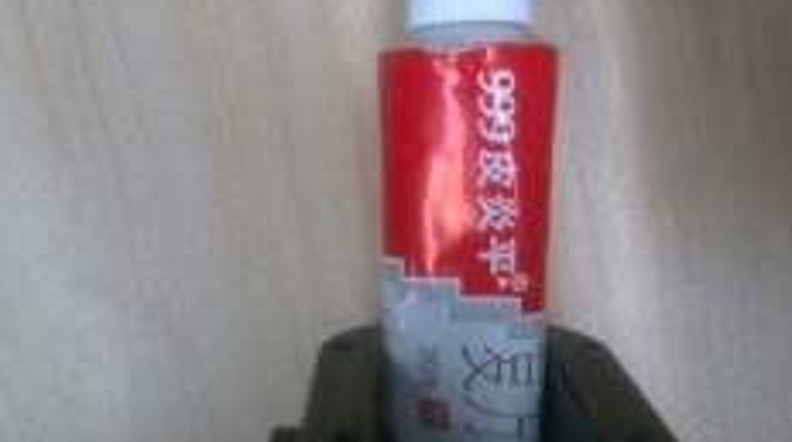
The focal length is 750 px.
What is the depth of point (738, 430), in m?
0.117
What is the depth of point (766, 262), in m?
0.110
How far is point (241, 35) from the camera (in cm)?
10.4
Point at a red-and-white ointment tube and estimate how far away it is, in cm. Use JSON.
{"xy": [468, 80], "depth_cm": 7.2}
